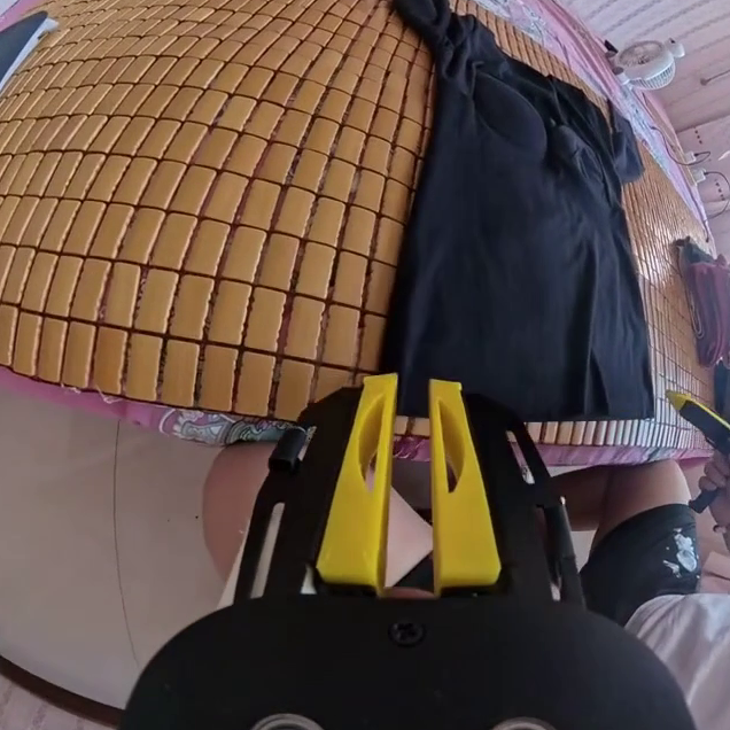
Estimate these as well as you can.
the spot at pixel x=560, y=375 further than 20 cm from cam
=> Yes.
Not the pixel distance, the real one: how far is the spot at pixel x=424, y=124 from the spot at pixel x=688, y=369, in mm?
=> 971 mm.
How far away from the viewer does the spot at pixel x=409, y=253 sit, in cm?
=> 32.9 cm.
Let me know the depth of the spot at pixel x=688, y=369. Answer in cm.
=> 63.8 cm.
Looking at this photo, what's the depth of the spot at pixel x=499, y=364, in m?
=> 0.365 m.
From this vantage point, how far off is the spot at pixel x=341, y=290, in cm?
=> 30.7 cm.
